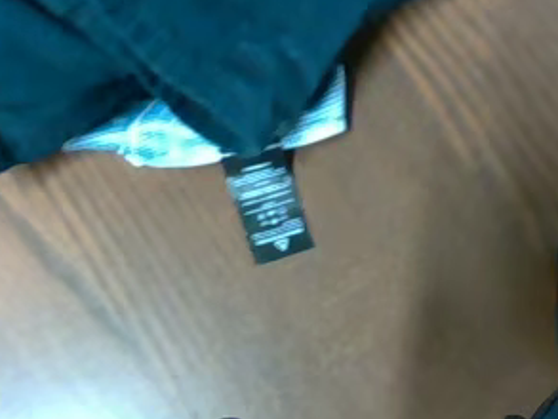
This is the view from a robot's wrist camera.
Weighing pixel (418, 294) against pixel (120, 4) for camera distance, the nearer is pixel (120, 4).
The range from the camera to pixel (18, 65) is 0.232 m.
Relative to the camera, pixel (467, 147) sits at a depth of 0.313 m.
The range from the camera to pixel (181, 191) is 0.305 m.
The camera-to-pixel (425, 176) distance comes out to 0.309 m.
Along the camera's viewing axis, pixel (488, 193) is 0.307 m out.
